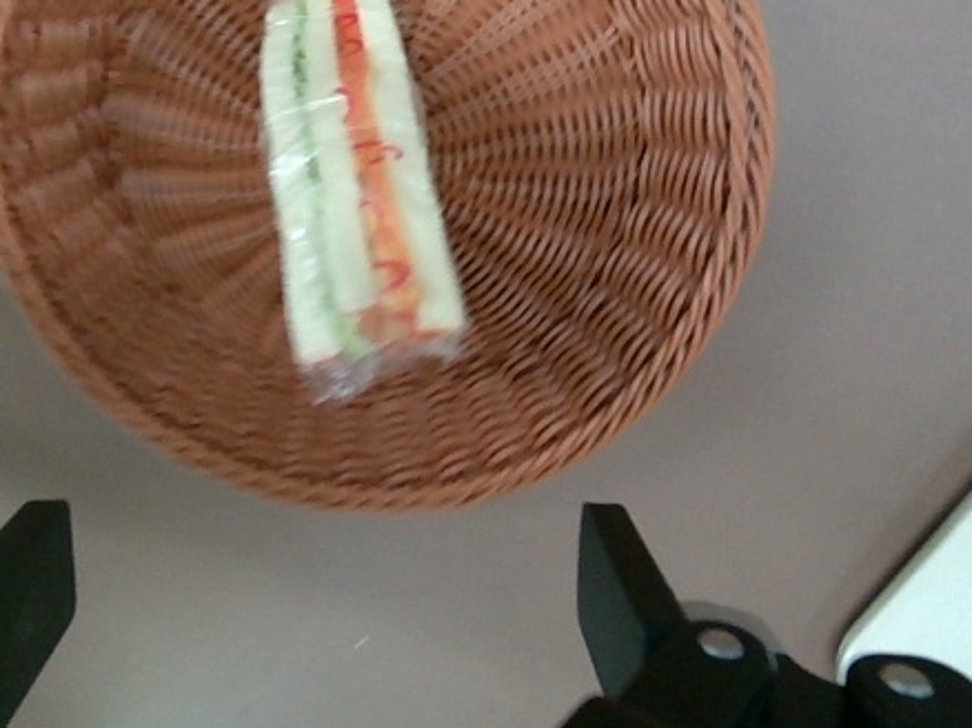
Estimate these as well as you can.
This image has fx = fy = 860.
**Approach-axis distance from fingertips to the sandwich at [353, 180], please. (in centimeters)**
11.7 cm

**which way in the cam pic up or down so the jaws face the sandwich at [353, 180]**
Up

